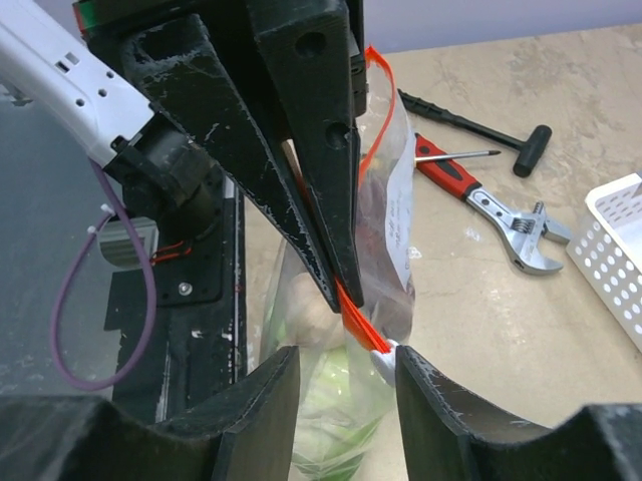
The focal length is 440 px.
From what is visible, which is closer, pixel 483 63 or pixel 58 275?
pixel 58 275

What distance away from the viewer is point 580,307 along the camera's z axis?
40.7 centimetres

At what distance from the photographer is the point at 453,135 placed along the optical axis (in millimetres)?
537

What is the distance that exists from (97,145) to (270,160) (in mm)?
285

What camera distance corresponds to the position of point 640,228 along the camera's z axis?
0.439 m

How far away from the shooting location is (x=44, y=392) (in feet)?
1.373

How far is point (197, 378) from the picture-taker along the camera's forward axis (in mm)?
412

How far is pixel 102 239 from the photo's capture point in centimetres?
49.8

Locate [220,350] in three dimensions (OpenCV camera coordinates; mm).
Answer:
(-96, 106, 426)

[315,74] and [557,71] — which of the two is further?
[557,71]

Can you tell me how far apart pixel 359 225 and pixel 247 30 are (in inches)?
4.34

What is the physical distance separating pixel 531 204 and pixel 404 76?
25.9cm

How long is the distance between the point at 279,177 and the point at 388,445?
30.6 centimetres

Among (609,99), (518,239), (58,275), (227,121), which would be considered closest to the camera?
(227,121)

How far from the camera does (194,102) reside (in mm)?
113

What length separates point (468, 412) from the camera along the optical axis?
0.082 meters

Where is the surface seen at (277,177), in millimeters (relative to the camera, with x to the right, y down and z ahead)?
(-13, -20, 139)

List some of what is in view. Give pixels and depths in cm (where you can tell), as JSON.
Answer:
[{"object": "bag", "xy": [391, 200]}, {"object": "zipper", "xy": [356, 316], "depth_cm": 16.7}]
